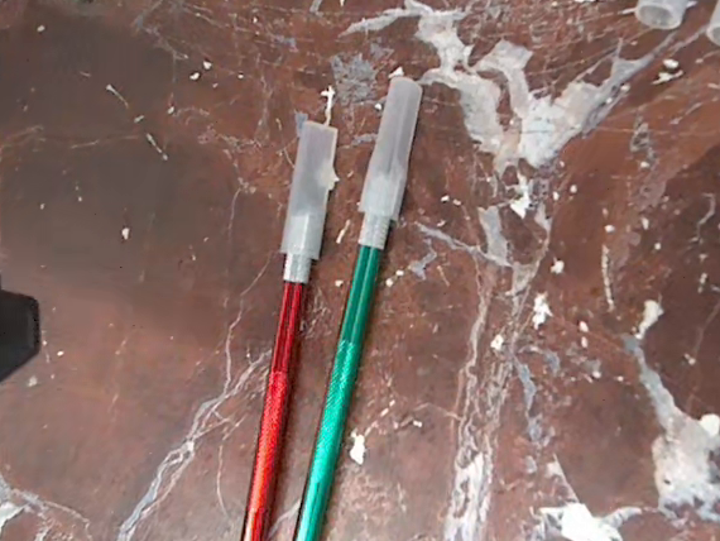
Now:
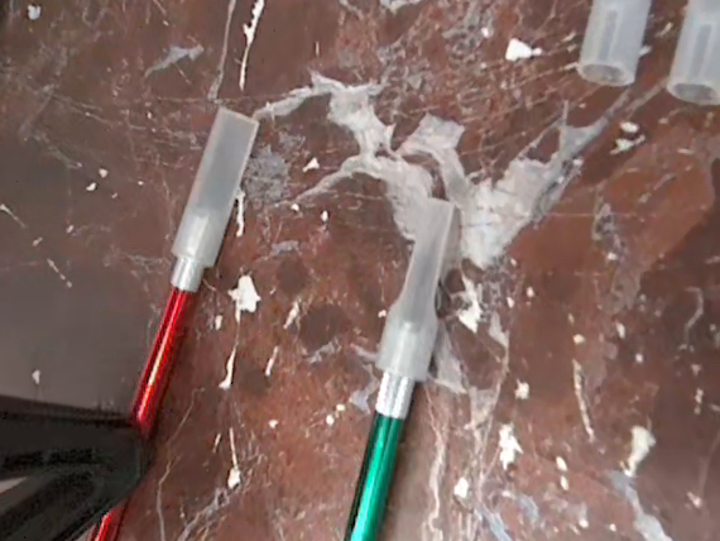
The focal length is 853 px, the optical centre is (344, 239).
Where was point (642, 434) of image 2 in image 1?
[653, 306]
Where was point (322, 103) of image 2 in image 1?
[412, 22]
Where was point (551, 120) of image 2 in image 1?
[606, 52]
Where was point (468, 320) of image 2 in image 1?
[517, 208]
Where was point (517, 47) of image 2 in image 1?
out of view
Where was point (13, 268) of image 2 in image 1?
[113, 139]
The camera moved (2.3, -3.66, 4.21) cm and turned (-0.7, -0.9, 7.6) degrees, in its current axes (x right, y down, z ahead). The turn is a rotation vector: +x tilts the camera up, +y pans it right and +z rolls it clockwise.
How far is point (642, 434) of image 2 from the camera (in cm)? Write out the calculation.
Match in image 1: (653, 306)
Lens distortion: small, but non-square pixels can throw off triangulation
Depth ≈ 18.4 cm
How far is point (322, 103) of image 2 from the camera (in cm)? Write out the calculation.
Match in image 1: (412, 22)
Lens distortion: small, but non-square pixels can throw off triangulation
Depth ≈ 23.1 cm
